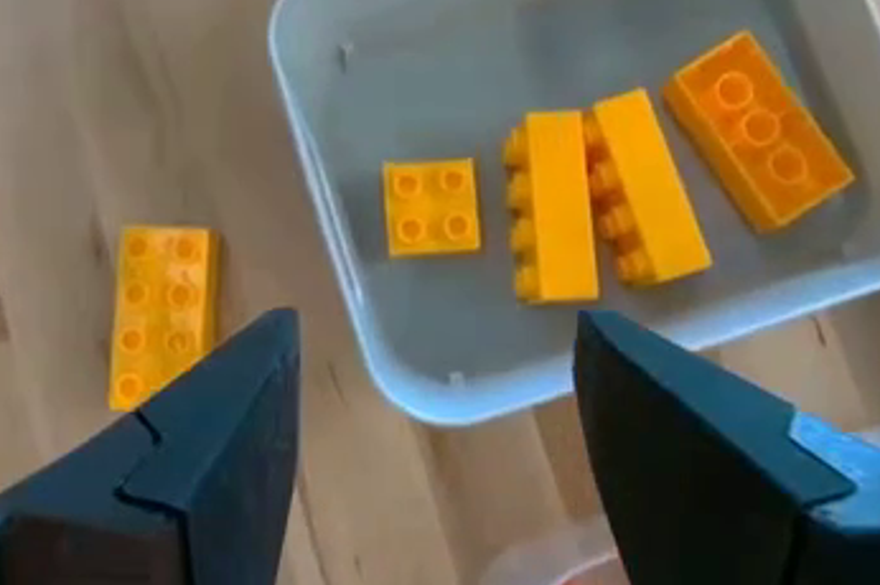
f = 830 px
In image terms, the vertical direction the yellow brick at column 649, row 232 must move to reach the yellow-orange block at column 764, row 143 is up.
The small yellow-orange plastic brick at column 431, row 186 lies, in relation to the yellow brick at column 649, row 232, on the left side of it in the image.
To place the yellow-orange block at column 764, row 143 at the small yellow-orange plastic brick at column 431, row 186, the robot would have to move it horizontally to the left in the image.
